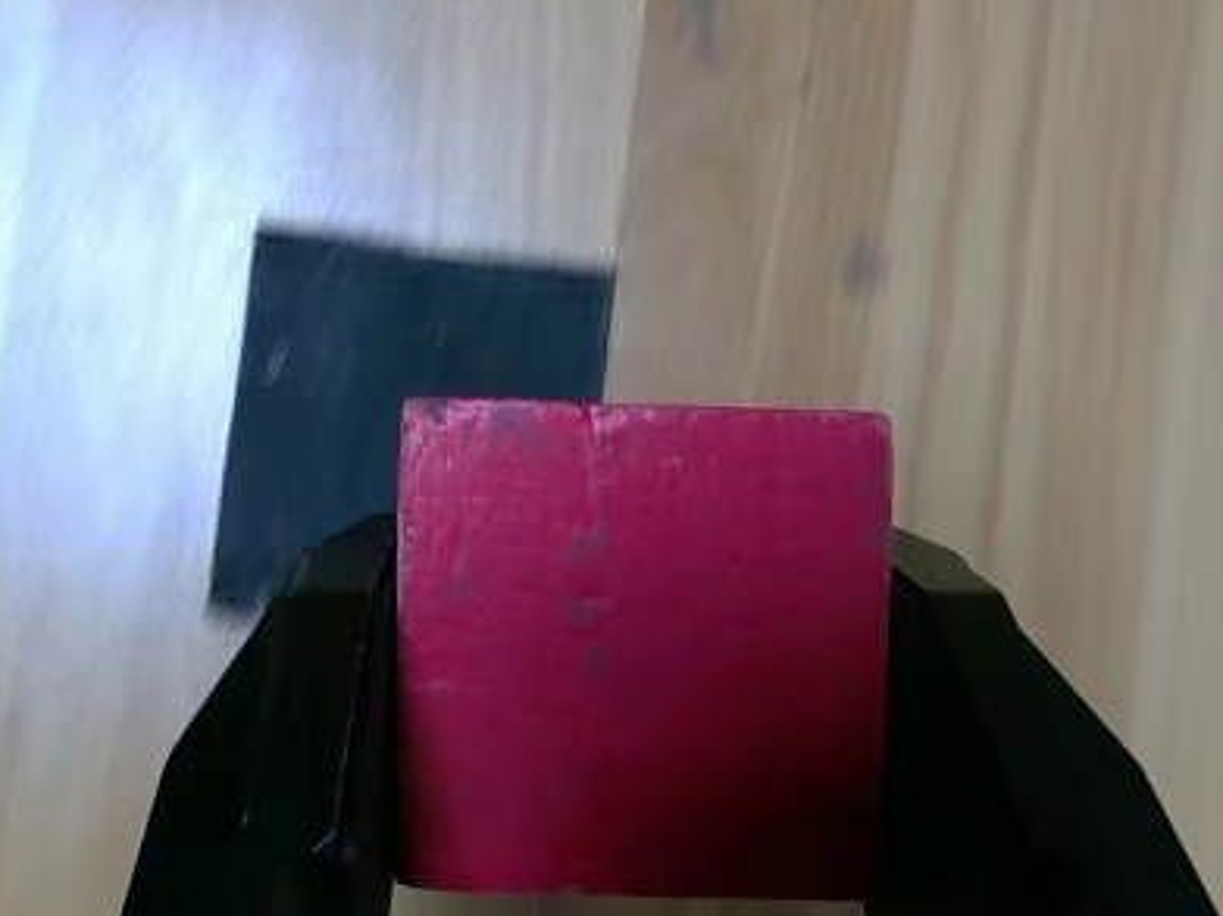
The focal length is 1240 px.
Q1. What would you say the width of the red block located at column 645, row 639 is?
A: 11 mm B: 20 mm C: 6 mm D: 38 mm
A1. D: 38 mm

Q2. Estimate the camera's range to the red block located at column 645, row 639.
A: 50 mm B: 95 mm
A2. B: 95 mm

